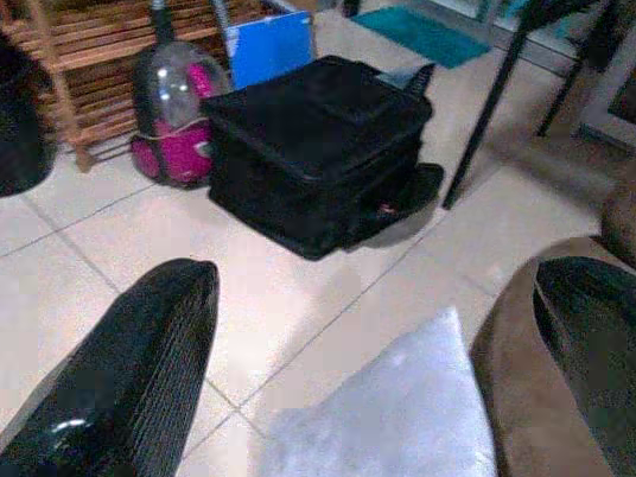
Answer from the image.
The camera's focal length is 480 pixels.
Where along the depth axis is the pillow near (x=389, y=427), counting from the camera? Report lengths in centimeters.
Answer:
49.4
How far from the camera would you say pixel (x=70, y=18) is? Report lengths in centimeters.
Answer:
103.6
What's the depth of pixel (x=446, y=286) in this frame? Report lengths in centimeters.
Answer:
105.4
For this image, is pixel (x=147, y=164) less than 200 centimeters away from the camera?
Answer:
Yes.
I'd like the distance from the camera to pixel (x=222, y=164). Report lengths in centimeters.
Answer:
104.8
